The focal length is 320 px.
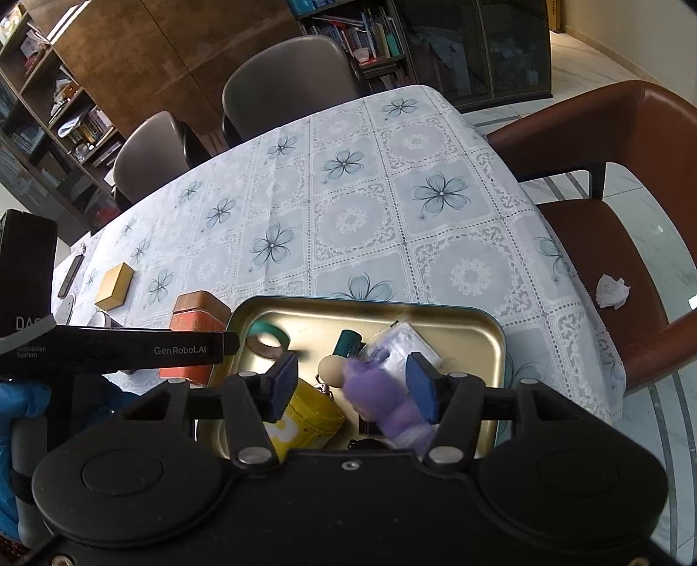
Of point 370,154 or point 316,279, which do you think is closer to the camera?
point 316,279

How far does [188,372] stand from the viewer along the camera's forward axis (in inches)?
12.71

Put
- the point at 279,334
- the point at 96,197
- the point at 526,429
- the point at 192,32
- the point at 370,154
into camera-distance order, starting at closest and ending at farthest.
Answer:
1. the point at 526,429
2. the point at 279,334
3. the point at 370,154
4. the point at 192,32
5. the point at 96,197

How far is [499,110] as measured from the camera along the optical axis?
5.184 feet

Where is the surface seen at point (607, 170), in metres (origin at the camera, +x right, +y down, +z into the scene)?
(1.239, -0.554, 1.136)

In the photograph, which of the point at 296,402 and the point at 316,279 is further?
the point at 316,279

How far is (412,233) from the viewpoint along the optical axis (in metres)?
0.389

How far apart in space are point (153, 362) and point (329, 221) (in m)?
0.342

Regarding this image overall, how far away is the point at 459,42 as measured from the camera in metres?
1.351

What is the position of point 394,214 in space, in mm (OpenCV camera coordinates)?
(56, -91, 415)

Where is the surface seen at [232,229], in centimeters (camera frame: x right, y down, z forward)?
(-19.9, -9.3, 52.0)

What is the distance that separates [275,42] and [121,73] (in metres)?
0.844

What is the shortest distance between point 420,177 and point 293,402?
338 mm

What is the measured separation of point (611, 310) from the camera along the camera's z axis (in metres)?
0.512

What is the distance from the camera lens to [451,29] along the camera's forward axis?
128.5 centimetres

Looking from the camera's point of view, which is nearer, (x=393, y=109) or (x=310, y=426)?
(x=310, y=426)

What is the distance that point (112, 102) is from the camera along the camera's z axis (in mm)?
1212

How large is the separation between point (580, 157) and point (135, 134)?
160.0cm

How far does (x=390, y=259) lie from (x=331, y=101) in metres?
0.914

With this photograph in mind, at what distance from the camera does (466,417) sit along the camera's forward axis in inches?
2.76

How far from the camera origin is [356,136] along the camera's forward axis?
0.542 meters

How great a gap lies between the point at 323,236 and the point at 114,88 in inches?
67.99

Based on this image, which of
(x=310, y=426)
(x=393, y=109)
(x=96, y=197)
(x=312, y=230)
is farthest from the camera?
(x=96, y=197)
